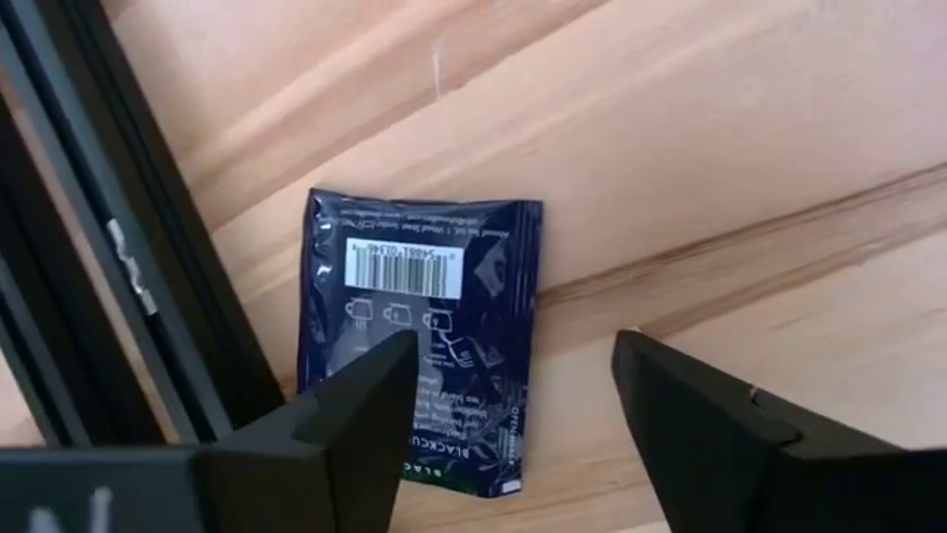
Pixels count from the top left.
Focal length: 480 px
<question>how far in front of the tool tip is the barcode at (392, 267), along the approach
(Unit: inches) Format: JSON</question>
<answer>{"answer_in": 0.5}</answer>
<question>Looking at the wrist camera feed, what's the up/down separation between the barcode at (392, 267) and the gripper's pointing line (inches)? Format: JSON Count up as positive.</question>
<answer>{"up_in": 0.7}</answer>
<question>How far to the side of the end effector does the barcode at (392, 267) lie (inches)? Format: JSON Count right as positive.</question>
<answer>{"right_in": -1.2}</answer>
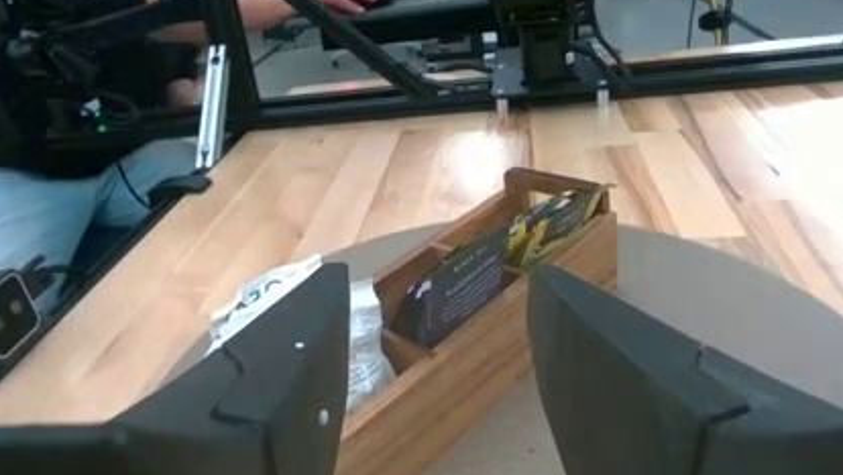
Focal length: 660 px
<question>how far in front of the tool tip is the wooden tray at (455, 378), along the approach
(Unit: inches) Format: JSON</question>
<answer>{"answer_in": 6.1}</answer>
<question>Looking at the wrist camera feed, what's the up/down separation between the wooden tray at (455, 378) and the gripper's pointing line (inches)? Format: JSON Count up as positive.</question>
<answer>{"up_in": -5.3}</answer>
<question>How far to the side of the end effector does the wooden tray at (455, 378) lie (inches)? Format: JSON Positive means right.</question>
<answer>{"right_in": 0.9}</answer>
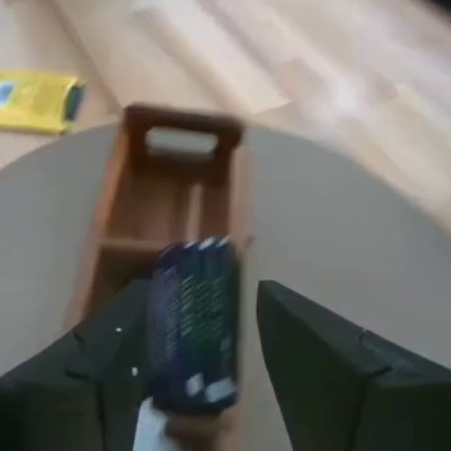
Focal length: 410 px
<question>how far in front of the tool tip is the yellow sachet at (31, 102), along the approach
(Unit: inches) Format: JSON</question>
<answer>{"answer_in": 9.2}</answer>
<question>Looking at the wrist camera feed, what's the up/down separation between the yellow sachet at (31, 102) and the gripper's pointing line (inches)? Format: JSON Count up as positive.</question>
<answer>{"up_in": 1.4}</answer>
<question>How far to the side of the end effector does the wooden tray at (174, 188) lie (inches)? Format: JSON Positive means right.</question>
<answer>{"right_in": -0.3}</answer>
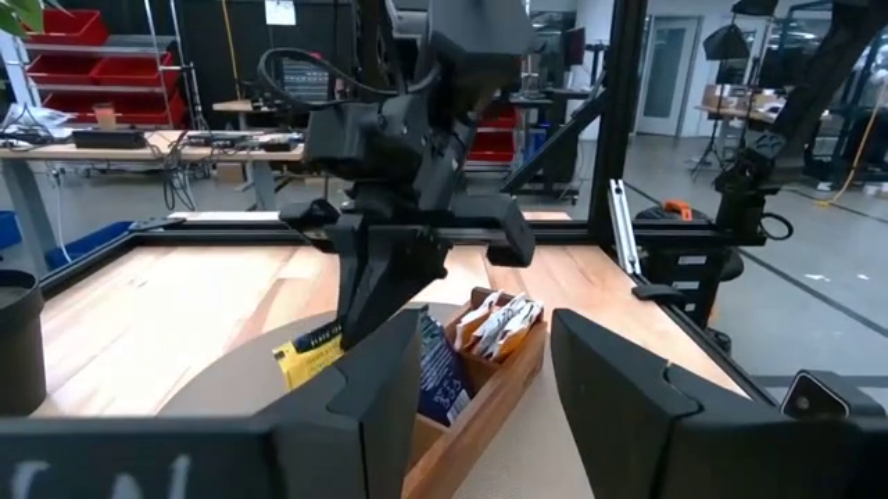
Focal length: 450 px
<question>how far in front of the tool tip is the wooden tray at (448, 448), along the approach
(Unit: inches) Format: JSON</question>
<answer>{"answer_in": 4.4}</answer>
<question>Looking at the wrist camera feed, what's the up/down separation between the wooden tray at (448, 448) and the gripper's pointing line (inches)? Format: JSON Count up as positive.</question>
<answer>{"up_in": -5.6}</answer>
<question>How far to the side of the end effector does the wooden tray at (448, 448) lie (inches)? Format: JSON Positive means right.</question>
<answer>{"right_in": -0.4}</answer>
